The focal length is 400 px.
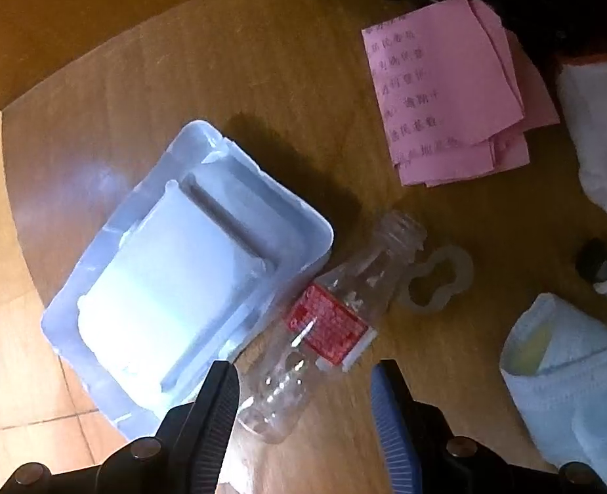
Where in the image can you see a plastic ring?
(438,280)

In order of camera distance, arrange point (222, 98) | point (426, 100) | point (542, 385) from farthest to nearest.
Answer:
point (222, 98) → point (426, 100) → point (542, 385)

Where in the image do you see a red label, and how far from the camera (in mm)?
[320,326], 136 mm

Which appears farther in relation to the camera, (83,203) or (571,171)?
(83,203)

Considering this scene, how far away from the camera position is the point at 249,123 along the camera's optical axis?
0.18m

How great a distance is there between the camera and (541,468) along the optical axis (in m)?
0.14

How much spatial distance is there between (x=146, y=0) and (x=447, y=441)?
0.785 feet

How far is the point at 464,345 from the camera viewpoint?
0.513 ft

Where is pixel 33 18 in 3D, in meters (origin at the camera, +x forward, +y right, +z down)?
(0.153, -0.144, -0.125)

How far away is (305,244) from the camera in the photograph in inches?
5.77

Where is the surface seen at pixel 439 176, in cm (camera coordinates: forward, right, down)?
(15.2, 5.4, -2.9)

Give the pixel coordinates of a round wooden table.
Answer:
(176,57)

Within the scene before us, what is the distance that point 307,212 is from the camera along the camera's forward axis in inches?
5.68

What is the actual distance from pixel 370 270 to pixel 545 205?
0.09m

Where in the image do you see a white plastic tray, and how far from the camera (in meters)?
[182,274], 0.144 meters

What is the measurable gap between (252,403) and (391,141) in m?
0.12

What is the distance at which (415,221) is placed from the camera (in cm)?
16.6

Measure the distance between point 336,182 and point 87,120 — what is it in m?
0.14

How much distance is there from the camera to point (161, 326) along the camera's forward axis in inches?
5.62

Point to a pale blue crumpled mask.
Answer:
(583, 405)

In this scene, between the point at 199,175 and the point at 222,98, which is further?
the point at 222,98

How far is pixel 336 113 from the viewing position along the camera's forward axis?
0.18 meters
